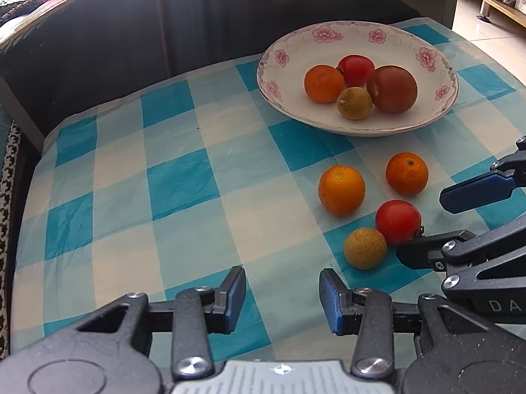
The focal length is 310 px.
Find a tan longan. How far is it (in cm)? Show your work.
Location: (365, 248)
Opposite edges: (349, 264), (380, 233)
Apparent size = sqrt((380 - 349)^2 + (264 - 233)^2) = 44 px
Real size: about 2.6 cm
Distance = focal length * real size / apparent size = 310 * 2.6 / 44 = 18.3 cm
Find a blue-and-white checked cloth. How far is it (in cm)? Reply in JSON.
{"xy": [180, 180], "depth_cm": 23.5}
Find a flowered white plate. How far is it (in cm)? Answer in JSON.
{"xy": [431, 55], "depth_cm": 25.1}
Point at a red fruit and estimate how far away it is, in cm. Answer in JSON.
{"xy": [398, 221], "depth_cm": 17.5}
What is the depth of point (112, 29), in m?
0.240
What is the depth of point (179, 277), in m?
0.190
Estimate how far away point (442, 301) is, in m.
0.091
